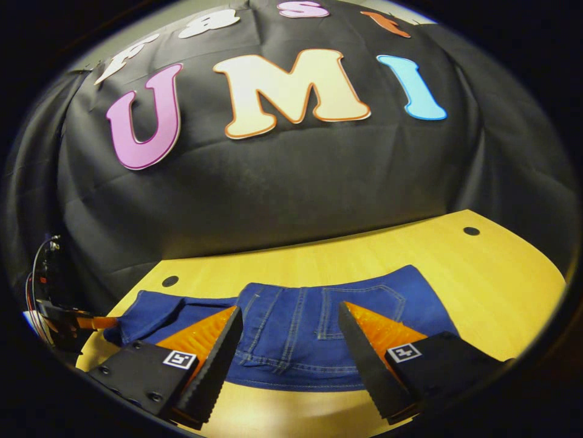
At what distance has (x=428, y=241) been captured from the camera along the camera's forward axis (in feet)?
1.382

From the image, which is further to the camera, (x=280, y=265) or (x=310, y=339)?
(x=280, y=265)

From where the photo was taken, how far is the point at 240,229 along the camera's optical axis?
521 mm

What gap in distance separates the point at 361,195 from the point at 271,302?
38.1 cm

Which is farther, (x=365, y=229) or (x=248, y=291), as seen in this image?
(x=365, y=229)

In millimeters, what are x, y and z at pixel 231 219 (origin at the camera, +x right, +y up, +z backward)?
(-163, 0, -505)

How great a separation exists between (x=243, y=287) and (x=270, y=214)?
22.2 centimetres

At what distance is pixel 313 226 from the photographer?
531mm

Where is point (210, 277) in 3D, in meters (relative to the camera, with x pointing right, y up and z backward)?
(-0.223, -0.180, -0.478)

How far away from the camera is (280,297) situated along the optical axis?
0.922ft

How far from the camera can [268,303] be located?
0.265 meters

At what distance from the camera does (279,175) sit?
1.508 ft

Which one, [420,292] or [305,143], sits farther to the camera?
[305,143]

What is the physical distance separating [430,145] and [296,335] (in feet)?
2.073

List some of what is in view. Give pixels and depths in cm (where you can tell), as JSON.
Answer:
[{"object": "waist", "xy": [319, 331], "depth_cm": 21.2}, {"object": "table", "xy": [507, 267]}]

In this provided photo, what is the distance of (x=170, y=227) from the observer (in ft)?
1.645

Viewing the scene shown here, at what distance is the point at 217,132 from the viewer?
0.401m

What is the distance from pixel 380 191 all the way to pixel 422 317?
393 mm
